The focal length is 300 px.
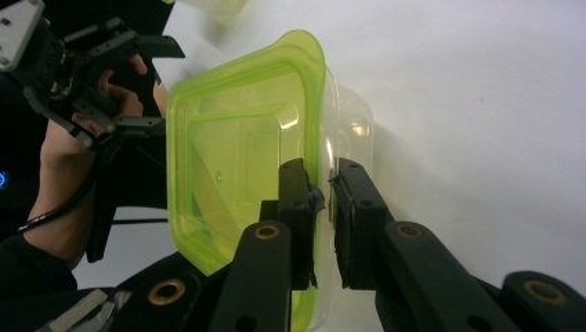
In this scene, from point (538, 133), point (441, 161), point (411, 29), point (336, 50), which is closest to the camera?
point (538, 133)

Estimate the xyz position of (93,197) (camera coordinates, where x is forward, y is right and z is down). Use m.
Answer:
(0.430, -0.287, 0.045)

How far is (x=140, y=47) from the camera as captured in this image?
27.9 cm

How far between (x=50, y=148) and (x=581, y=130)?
0.442 metres

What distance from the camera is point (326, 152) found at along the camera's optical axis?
0.108 metres

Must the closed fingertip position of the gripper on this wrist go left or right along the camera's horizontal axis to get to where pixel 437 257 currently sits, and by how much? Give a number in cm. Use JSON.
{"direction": "right", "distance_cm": 2.0}

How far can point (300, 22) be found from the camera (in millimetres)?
226

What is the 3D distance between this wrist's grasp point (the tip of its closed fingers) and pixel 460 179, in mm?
65

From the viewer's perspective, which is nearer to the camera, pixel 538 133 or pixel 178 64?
pixel 538 133

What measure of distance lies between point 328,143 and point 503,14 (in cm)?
9.7

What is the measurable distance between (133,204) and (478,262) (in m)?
0.515

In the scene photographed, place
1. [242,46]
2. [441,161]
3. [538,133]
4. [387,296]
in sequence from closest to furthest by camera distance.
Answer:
[387,296] < [538,133] < [441,161] < [242,46]

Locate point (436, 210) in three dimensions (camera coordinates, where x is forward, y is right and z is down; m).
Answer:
(0.133, 0.064, 0.020)

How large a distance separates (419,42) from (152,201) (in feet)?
1.629

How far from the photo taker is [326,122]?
0.110 meters

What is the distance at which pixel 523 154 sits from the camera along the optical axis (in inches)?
4.47

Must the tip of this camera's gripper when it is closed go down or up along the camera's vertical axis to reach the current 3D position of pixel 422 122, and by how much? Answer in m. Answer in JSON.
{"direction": "up", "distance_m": 0.027}

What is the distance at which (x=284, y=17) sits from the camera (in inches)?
9.57

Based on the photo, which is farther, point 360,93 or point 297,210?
point 360,93

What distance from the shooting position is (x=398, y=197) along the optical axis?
5.78 inches

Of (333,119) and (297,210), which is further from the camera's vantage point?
(333,119)

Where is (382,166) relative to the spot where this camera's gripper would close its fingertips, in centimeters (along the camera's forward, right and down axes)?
(4.4, 3.8, -0.6)

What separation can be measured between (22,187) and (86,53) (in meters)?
1.205

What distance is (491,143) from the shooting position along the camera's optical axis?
122mm

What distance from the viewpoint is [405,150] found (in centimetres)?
14.8

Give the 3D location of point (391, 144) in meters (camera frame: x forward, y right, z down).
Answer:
(0.154, 0.051, -0.011)

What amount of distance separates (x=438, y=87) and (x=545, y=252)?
79 millimetres
